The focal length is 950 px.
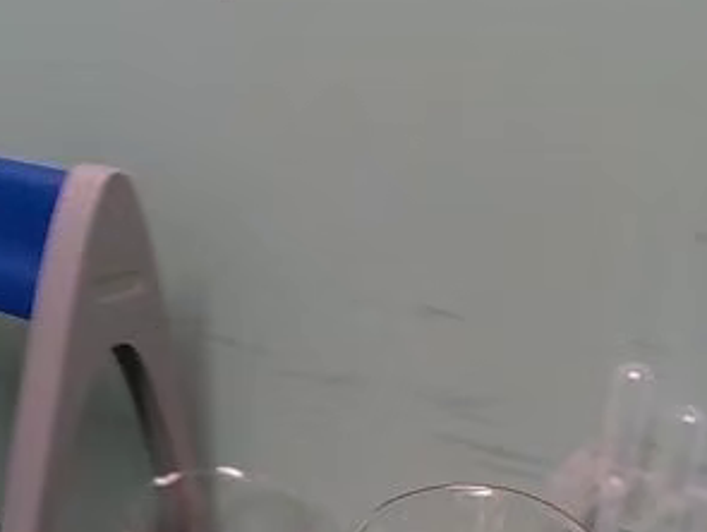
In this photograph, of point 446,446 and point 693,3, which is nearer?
point 693,3

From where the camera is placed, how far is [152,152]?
0.52 metres

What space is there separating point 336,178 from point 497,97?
0.09 meters

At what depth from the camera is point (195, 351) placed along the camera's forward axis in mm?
526

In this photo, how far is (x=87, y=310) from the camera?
0.42m

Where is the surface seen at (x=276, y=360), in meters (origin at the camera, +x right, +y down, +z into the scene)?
(-0.039, 0.050, 0.496)

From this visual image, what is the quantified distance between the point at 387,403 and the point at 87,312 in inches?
5.79

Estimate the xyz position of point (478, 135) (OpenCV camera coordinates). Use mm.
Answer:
(55, -57, 413)

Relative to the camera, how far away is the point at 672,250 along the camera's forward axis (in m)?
0.37

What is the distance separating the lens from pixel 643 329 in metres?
0.39

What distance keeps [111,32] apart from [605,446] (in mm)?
334

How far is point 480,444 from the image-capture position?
43.7cm

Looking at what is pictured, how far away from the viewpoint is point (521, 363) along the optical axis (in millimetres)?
420

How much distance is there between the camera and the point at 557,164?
39.6cm

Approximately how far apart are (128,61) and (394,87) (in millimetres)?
164

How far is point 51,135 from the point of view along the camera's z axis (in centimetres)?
55.9

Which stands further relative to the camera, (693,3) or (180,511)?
(180,511)

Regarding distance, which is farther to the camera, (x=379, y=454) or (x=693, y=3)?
(x=379, y=454)

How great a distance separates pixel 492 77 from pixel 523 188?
1.92 inches

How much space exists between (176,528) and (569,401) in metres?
0.21

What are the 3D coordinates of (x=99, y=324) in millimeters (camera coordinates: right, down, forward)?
(-111, 26, 425)
